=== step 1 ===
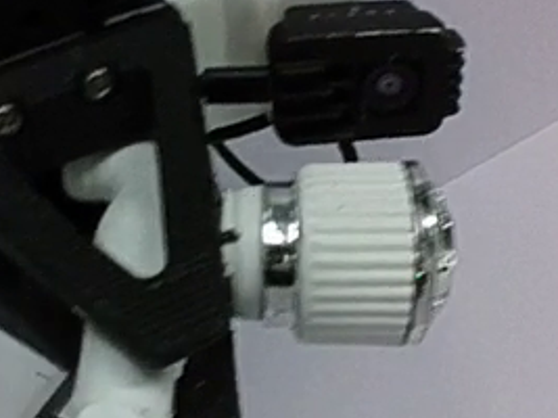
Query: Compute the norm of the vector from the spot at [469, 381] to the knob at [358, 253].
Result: 68.7 cm.
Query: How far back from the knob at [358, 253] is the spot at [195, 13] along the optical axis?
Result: 5.4 cm.
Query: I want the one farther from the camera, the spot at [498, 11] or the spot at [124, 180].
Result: The spot at [498, 11].
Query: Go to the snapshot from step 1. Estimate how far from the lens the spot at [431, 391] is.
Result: 78.0 cm.
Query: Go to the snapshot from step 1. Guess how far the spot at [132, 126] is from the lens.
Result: 15.0 cm.
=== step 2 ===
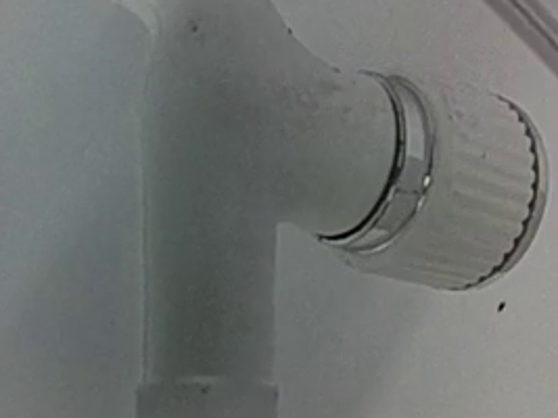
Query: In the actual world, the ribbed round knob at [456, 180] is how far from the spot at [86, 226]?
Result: 11.5 cm.
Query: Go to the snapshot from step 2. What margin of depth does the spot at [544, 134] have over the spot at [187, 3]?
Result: 17.7 cm.
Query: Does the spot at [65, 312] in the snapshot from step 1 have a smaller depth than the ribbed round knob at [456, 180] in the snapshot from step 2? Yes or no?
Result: No.
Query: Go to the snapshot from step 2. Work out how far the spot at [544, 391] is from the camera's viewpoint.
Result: 25.8 cm.
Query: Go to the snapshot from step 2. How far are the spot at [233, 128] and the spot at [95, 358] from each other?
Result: 11.3 cm.
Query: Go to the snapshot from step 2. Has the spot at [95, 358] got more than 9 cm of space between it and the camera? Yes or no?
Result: Yes.
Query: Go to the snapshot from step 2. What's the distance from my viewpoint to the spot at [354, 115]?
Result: 10.8 cm.
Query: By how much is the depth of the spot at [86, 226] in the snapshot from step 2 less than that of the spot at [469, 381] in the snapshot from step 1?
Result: 57.0 cm.
